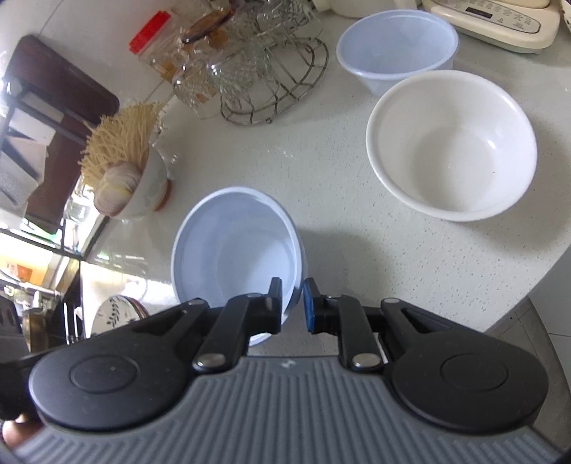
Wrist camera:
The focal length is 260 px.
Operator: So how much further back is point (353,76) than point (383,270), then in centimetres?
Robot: 7.7 centimeters
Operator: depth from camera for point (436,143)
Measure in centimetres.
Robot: 18.8 centimeters
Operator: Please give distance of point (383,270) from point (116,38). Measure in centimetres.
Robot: 57.3 centimeters
